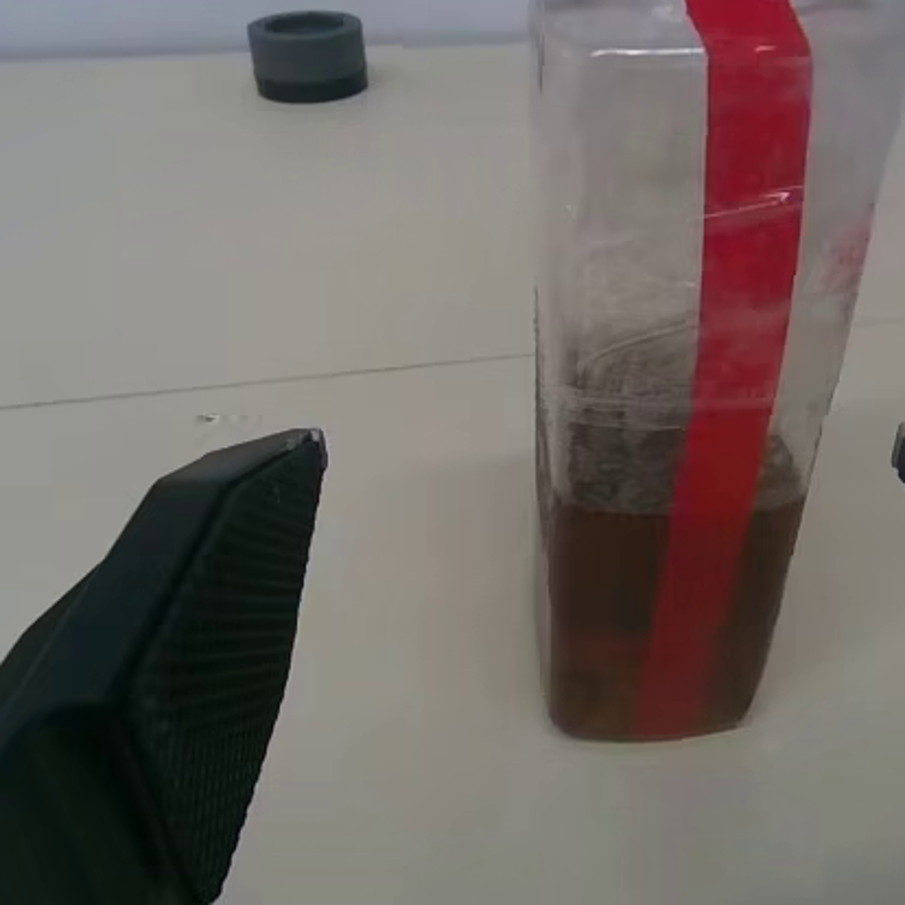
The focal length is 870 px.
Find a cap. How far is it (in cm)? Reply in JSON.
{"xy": [307, 53], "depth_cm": 44.1}
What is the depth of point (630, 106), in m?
0.100
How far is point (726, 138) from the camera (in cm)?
10.1
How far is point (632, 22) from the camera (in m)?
0.099
